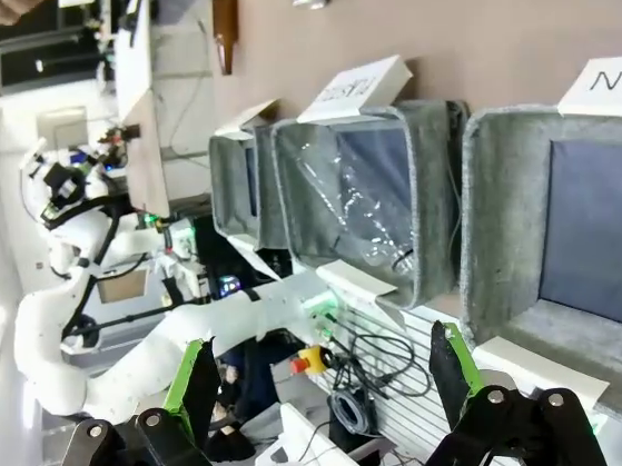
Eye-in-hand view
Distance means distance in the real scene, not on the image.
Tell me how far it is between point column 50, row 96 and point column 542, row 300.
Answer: 6.172 m
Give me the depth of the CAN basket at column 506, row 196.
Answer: 0.356 m
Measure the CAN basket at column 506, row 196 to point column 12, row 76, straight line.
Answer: 6.260 m
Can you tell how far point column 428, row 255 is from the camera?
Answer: 0.414 m
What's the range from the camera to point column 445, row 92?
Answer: 0.433 m
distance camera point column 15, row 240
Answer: 4.571 m
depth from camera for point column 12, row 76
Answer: 4.293 m
